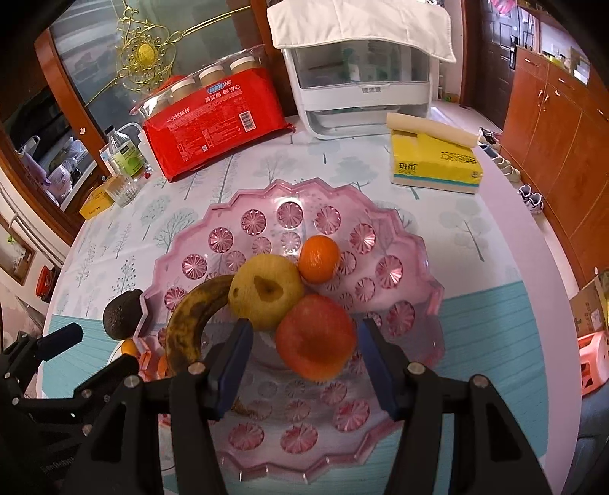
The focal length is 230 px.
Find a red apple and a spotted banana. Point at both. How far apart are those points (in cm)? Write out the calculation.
Red apple: at (316, 337), depth ≈ 15.7 cm
Spotted banana: at (190, 324), depth ≈ 19.0 cm
Gap in the image plane ≈ 11.3 cm
Depth gap = 19.0 - 15.7 = 3.3 cm
Distance = √(gap in the image plane² + depth gap²) = √(11.3² + 3.3²) = 11.8 cm
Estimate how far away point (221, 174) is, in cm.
41.0
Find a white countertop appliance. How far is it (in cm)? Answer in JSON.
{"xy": [362, 91], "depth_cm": 29.4}
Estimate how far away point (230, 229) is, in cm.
25.5
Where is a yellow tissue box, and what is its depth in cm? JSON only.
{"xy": [434, 164], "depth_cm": 25.3}
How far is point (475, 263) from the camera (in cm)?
22.0
